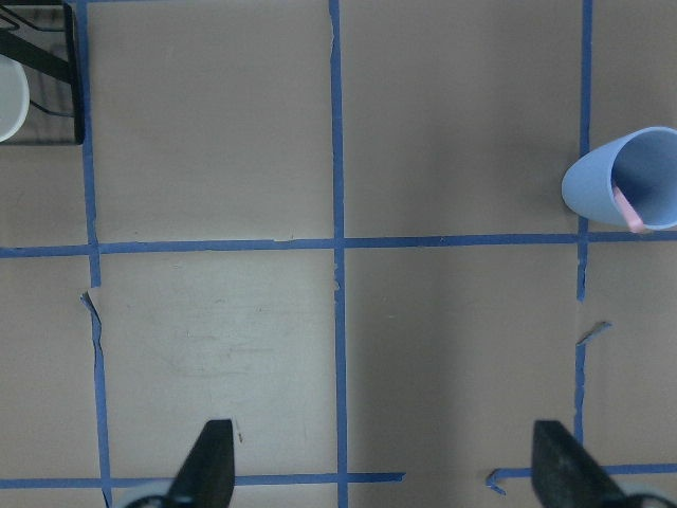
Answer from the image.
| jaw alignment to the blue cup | right 25.2 centimetres / up 11.0 centimetres |
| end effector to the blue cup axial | 29.5 centimetres |
